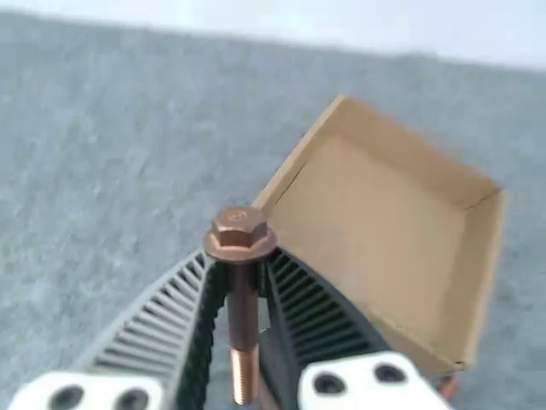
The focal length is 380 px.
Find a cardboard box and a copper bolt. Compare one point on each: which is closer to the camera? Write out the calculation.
Cardboard box: pixel (397, 222), depth ≈ 31.0 cm
Copper bolt: pixel (240, 239), depth ≈ 10.7 cm
Compare the depths: 10.7 < 31.0
Answer: copper bolt
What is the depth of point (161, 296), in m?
0.10
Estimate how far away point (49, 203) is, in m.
0.26
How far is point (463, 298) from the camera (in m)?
0.27
